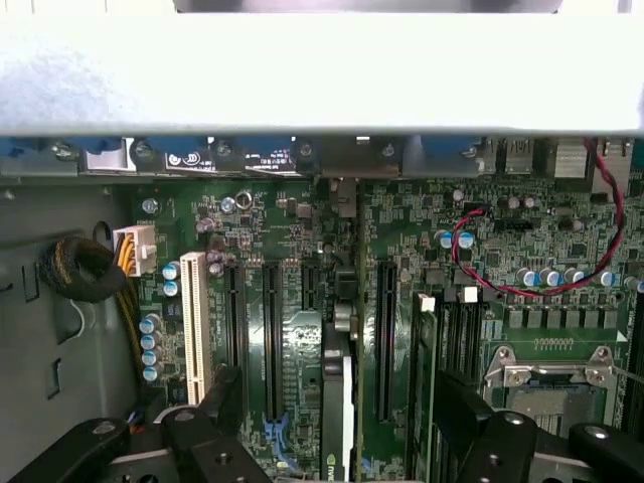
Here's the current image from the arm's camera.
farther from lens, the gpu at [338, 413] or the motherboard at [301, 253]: motherboard
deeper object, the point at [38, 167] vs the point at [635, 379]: point at [635, 379]
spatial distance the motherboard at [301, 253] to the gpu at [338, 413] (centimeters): 8.7
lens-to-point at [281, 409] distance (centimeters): 22.4
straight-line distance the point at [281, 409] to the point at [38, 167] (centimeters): 17.5
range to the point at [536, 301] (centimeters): 21.6
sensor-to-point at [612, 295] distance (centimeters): 21.6
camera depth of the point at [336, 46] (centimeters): 5.6
